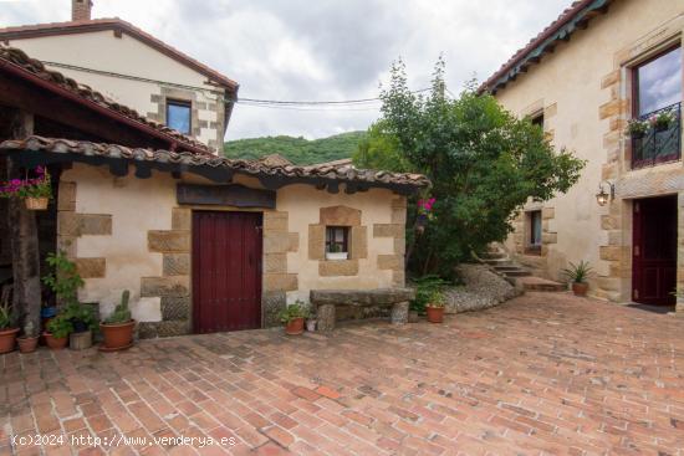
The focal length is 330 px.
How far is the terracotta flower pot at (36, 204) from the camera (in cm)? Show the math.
Endpoints: (24, 203), (48, 203)
Real size ≈ 25.9 cm
Size in the image = 48 - 24 = 24 px
Depth = focal length × real size / size in the image = 330 × 25.9 / 24 = 356.1 cm
